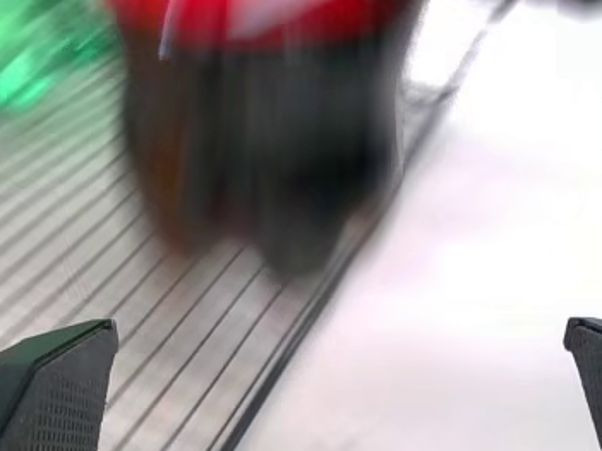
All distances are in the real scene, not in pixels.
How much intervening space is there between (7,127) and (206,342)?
180 millimetres

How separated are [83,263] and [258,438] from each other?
4.18 inches

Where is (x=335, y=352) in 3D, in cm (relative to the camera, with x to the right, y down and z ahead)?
(1.2, 4.5, 23.7)

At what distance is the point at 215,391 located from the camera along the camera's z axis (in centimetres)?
21.9

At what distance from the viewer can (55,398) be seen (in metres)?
0.077

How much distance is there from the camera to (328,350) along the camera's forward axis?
0.238 meters

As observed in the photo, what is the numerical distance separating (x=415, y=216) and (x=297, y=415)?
0.122m

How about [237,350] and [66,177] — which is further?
[66,177]

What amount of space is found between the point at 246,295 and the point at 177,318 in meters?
0.028

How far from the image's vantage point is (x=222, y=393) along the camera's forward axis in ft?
0.718

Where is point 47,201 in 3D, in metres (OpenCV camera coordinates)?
(-0.112, -0.010, 0.296)

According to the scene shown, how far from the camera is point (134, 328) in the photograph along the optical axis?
0.239 m

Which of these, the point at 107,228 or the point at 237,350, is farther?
the point at 107,228

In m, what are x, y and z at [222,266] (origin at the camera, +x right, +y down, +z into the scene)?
(-0.031, 0.017, 0.268)

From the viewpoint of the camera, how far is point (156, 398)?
0.215 metres

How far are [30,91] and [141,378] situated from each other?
0.203 metres

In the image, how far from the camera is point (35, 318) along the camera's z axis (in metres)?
0.240

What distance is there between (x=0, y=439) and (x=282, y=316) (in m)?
0.188

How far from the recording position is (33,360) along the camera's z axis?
76 mm

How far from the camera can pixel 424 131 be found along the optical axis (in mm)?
361
